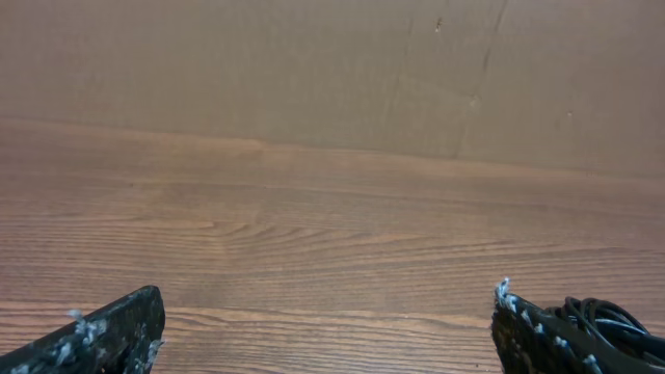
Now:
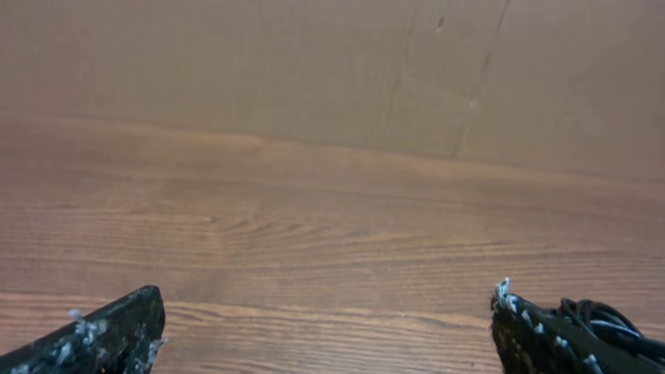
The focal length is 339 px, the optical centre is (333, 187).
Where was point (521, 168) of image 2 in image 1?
[522, 167]
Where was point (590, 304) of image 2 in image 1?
[595, 303]
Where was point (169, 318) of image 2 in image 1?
[173, 323]
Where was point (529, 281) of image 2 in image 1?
[533, 279]
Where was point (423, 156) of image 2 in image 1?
[424, 156]
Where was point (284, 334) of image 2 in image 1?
[287, 337]
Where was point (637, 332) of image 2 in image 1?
[643, 330]
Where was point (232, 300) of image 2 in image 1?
[235, 305]
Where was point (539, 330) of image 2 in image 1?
on the gripper
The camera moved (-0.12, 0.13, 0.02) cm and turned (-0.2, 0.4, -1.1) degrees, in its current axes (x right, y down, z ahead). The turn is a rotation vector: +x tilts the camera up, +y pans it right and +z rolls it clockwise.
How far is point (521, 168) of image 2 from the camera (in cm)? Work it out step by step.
Match in image 1: (522, 167)
Lens distortion: small
With the camera's turn undone = (522, 167) rotated by (0.2, -0.4, 1.1) degrees = (519, 169)
Disparity in x = 519 - 521 = -2 px, too small to triangulate
Depth by eye ≈ 66.3 cm
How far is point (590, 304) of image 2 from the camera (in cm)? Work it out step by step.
Match in image 1: (595, 303)
Lens distortion: small
With the camera's turn undone = (595, 303) rotated by (0.2, -0.4, 1.1) degrees = (589, 306)
Disparity in y = 306 - 304 = 2 px, too small to triangulate
Depth by eye ≈ 30.9 cm
